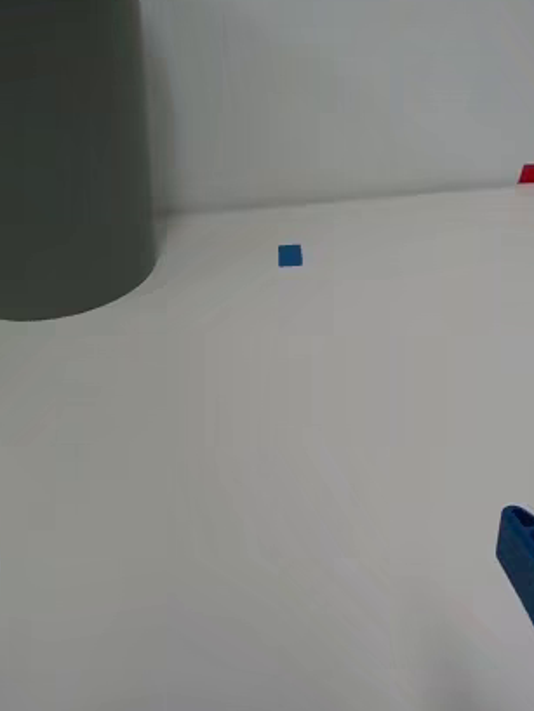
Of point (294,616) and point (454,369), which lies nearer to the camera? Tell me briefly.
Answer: Looks like point (294,616).
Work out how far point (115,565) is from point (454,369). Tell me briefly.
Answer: That's roughly 22.5 cm.
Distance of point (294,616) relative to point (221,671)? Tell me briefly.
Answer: Approximately 3.8 cm.
